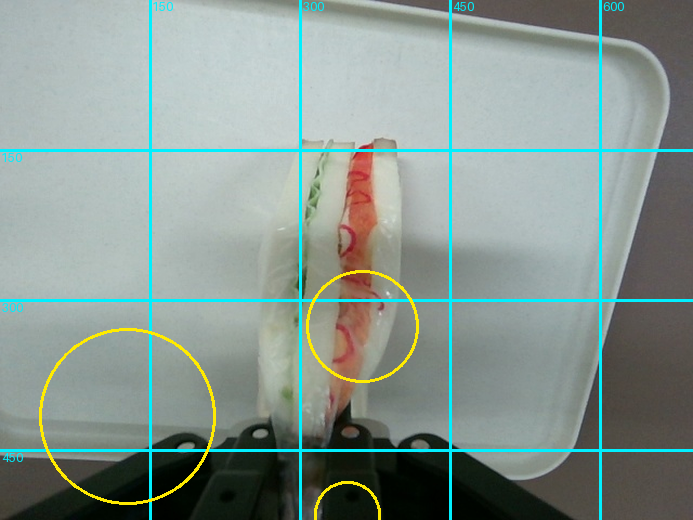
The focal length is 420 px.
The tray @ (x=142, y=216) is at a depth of 231 mm.
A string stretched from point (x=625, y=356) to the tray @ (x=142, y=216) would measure 309 mm.
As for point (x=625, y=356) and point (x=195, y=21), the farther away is point (x=625, y=356).
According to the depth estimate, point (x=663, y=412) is 284 mm from the camera.
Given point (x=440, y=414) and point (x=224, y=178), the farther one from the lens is point (x=440, y=414).
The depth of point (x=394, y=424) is 272 mm.
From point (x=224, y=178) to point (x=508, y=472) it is 262 mm.
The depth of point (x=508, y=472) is 282 mm.
